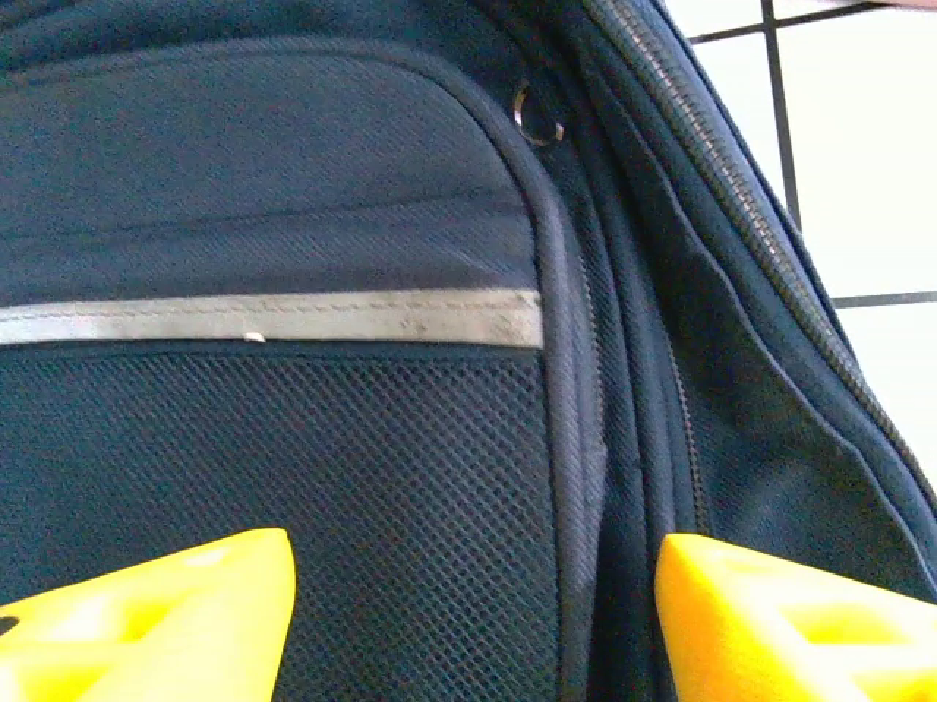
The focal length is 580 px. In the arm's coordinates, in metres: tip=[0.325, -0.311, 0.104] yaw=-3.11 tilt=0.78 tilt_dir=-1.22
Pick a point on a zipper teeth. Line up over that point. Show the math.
Zipper teeth: at (697, 142)
Spot straight below the gripper: (485, 561)
Gap right in the picture ≈ 0.040 m
Gap up in the picture ≈ 0.067 m
Picture right, in the arm's axes = (cos(yaw), sin(yaw)) = (cos(-3.11), sin(-3.11)) = (-1.000, -0.032)
Picture up, in the arm's axes = (-sin(yaw), cos(yaw)) = (0.032, -1.000)
Move = gap right × picture right + gap up × picture up = 0.040 × (-1.000, -0.032) + 0.067 × (0.032, -1.000) = (-0.038, -0.068) m
New position = tip + move = (0.325, -0.311) + (-0.038, -0.068) = (0.287, -0.379) m
Distance to move = √((-0.038)² + (-0.068)²) = 0.078 m
Already lined up (within 0.02 m)? 0.078 ≥ 0.02, so no
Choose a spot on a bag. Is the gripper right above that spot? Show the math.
Bag: at (437, 288)
Spot straight below the gripper: (485, 561)
Gap right in the picture ≈ -0.006 m
Gap up in the picture ≈ 0.046 m
Picture right, in the arm's axes = (cos(yaw), sin(yaw)) = (cos(-3.11), sin(-3.11)) = (-1.000, -0.032)
Picture up, in the arm's axes = (-sin(yaw), cos(yaw)) = (0.032, -1.000)
Move = gap right × picture right + gap up × picture up = -0.006 × (-1.000, -0.032) + 0.046 × (0.032, -1.000) = (0.007, -0.046) m
New position = tip + move = (0.325, -0.311) + (0.007, -0.046) = (0.332, -0.357) m
Distance to move = √(0.007² + (-0.046)²) = 0.047 m
Lined up (within 0.02 m)? 0.047 ≥ 0.02, so no
